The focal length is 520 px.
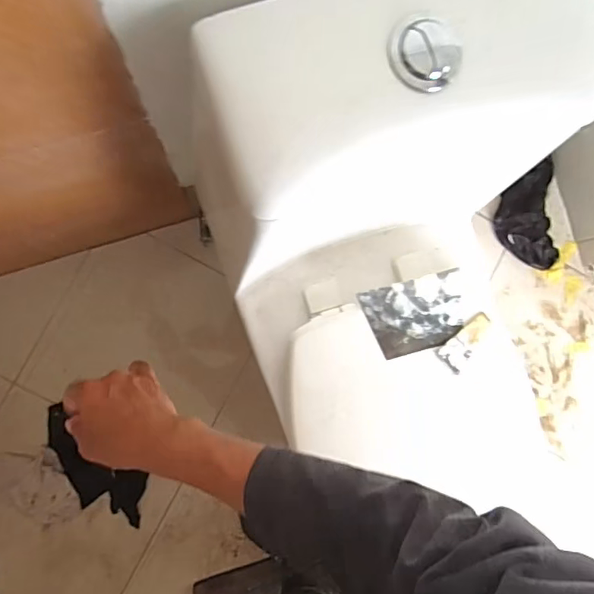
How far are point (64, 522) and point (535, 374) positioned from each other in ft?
3.67

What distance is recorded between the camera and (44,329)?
43.87 inches

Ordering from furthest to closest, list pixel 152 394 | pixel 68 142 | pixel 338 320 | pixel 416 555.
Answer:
1. pixel 338 320
2. pixel 68 142
3. pixel 152 394
4. pixel 416 555

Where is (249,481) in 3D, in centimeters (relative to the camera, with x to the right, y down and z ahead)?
(-3.6, 14.0, 39.0)

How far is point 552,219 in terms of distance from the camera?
1.22 m

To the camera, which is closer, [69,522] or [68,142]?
[68,142]

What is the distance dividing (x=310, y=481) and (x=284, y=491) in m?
0.02

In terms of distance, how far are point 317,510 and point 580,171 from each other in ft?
3.66

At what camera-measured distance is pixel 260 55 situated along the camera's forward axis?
1.170 ft

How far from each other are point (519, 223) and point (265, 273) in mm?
750

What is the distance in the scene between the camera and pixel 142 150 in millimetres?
630

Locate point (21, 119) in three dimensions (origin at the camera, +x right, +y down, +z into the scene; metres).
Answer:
(-0.255, -0.164, 0.478)

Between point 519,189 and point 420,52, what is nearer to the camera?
point 420,52

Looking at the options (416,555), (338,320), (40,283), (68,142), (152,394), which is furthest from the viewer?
(40,283)

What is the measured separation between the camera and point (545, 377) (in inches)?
48.53

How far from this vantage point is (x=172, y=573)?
1134 millimetres

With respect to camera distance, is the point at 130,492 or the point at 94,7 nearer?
the point at 94,7

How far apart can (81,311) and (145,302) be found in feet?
0.60

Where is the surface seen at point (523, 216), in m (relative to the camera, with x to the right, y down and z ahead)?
(0.531, -0.188, 1.209)

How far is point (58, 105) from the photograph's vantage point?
0.47 meters

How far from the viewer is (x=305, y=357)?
0.70 m

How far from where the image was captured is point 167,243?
1.22 m

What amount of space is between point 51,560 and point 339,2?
1214 mm
